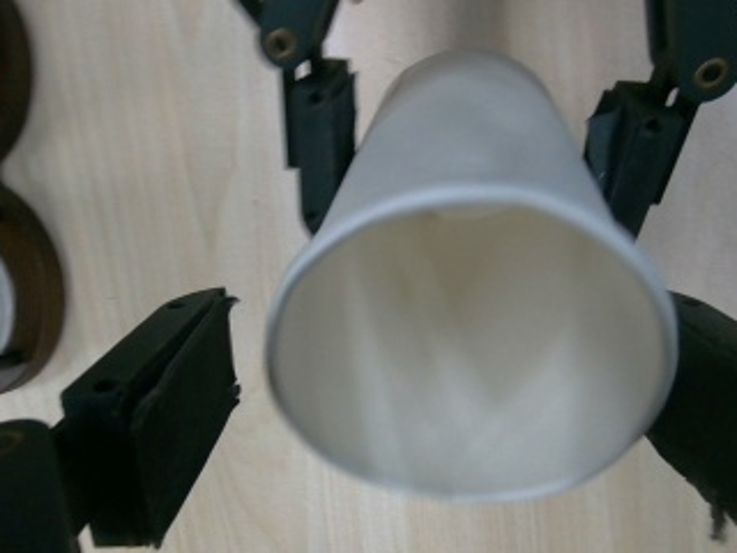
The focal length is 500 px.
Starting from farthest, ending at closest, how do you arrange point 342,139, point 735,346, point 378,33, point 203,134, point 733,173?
point 203,134
point 378,33
point 733,173
point 342,139
point 735,346

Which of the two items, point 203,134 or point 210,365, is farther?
point 203,134

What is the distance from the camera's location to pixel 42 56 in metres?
0.223

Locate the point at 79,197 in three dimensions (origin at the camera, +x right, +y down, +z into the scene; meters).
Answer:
(-0.129, -0.036, 0.227)

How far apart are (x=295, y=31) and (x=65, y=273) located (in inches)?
7.82

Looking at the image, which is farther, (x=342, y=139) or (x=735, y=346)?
(x=342, y=139)

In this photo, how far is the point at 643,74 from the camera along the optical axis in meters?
0.168

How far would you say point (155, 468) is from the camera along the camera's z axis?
69 millimetres

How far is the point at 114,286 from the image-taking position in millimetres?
229

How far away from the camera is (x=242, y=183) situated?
20.8 centimetres

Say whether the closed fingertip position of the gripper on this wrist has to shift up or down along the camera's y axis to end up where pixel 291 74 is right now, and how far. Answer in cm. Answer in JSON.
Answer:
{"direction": "up", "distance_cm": 4.6}

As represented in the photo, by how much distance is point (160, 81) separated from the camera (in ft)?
0.694

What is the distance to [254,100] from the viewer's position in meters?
0.203

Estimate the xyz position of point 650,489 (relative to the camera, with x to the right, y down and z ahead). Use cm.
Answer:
(10.7, 8.1, 18.4)

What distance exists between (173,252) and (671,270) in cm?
19.8

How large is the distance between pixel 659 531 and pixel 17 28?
1.087 ft

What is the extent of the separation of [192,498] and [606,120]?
0.757 feet

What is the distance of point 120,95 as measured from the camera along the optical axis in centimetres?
21.7

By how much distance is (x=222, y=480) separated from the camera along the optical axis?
0.747 feet

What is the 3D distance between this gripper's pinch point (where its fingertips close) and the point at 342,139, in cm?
4.2

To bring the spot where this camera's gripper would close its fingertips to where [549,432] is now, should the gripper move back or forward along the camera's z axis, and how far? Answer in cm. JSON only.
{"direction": "back", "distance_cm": 3.6}

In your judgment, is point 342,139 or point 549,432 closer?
point 549,432

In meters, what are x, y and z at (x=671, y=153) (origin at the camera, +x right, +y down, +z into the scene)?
(0.051, -0.021, 0.082)

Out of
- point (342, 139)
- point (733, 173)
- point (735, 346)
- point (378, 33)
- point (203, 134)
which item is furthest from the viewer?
point (203, 134)

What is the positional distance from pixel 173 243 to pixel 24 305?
75 mm

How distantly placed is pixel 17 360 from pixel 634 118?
0.258 metres

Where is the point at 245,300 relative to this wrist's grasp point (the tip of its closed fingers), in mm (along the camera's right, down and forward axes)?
(-66, 3, 101)
